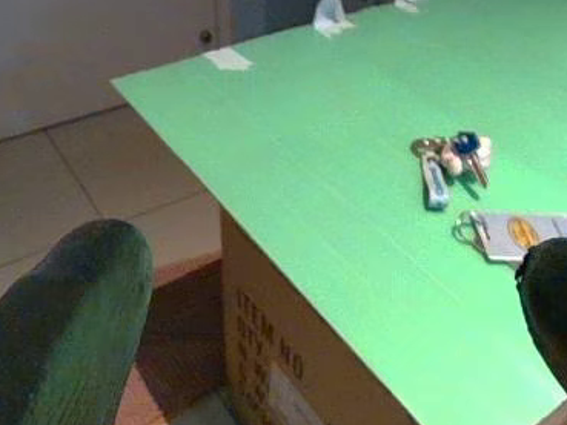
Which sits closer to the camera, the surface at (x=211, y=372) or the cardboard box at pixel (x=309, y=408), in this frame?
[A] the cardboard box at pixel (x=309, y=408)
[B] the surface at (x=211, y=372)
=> [A]
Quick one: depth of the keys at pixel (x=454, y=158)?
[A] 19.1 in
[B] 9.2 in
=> [A]
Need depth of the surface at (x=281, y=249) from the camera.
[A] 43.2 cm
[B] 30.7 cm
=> [A]
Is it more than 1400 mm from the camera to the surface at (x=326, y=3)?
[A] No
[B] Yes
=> [A]
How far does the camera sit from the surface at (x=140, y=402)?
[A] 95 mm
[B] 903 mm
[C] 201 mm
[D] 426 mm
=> [B]
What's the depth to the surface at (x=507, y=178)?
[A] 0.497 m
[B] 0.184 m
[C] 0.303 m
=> [A]
